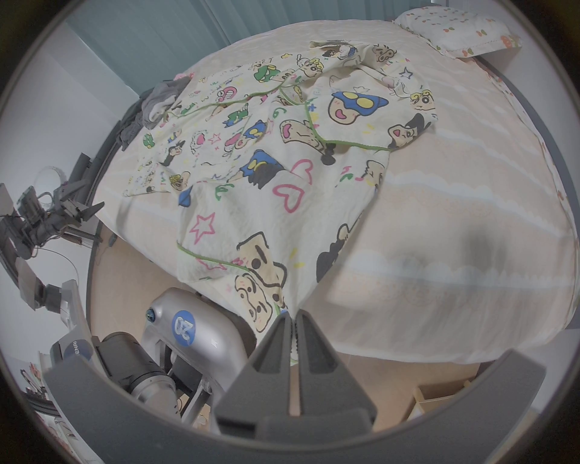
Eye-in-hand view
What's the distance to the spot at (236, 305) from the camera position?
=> Approximately 129 millimeters
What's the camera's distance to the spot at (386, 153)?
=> Approximately 119 millimeters
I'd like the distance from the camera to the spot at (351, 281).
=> Approximately 107 millimeters
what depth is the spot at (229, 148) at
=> Approximately 181 millimeters
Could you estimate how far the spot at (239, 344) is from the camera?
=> Approximately 322 millimeters
